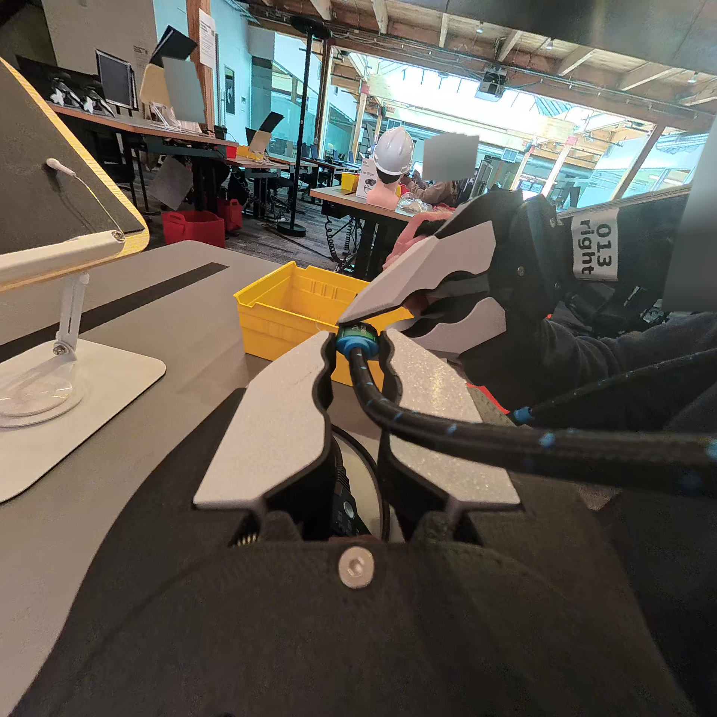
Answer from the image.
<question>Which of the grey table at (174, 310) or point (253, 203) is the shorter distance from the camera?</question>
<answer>The grey table at (174, 310)</answer>
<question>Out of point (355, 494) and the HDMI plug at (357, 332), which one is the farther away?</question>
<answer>Point (355, 494)</answer>
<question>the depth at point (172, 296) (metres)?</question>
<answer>Around 0.592m</answer>
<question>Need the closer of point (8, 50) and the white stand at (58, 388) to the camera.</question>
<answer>The white stand at (58, 388)</answer>
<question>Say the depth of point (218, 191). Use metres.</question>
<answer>Around 3.255m</answer>
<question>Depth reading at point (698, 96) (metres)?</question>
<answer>Around 4.303m</answer>
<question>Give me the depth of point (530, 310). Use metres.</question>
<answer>Around 0.191m</answer>
